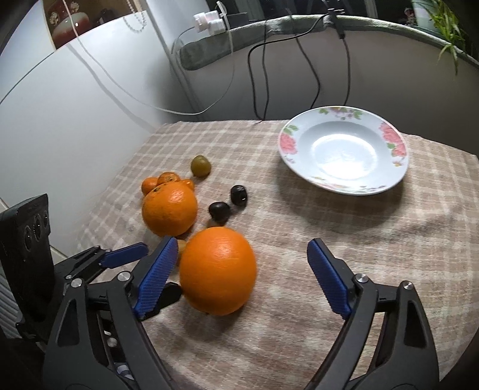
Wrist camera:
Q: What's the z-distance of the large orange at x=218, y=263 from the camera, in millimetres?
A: 117mm
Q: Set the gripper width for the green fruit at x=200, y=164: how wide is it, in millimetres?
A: 31mm
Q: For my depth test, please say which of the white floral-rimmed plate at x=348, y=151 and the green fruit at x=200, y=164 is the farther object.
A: the green fruit
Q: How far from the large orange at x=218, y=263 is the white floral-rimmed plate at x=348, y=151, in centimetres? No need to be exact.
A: 22cm
